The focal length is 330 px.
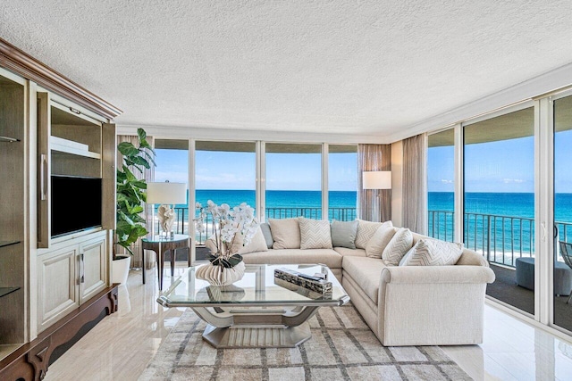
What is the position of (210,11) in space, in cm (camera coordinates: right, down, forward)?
(-42, -101, 183)

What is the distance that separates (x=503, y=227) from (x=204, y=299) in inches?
133

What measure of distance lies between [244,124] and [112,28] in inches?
120

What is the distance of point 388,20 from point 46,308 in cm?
315

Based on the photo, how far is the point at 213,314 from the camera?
9.19 ft

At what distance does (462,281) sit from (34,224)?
10.7 ft

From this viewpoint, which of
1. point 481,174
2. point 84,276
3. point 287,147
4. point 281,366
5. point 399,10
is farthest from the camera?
point 287,147

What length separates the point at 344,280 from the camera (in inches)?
160

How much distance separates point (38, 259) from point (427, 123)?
15.7ft

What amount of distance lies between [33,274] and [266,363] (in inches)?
70.4

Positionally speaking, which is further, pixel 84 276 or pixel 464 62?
pixel 84 276

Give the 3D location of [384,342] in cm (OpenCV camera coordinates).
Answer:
(80, 122, 263)

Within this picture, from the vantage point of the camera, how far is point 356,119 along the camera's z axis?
4637mm

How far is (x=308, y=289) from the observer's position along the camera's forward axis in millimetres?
2727

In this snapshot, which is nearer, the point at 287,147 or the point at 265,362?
the point at 265,362

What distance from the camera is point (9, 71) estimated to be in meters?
2.12

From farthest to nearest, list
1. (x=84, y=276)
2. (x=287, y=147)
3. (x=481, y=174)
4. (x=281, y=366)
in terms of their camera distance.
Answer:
(x=287, y=147) → (x=481, y=174) → (x=84, y=276) → (x=281, y=366)

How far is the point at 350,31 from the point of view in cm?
205

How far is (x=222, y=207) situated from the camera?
2801 mm

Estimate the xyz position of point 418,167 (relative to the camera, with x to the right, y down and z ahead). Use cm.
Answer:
(212, -37, 521)

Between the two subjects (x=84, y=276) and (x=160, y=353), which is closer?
(x=160, y=353)

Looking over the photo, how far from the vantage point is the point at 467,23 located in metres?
1.96

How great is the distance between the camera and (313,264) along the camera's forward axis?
12.6 feet
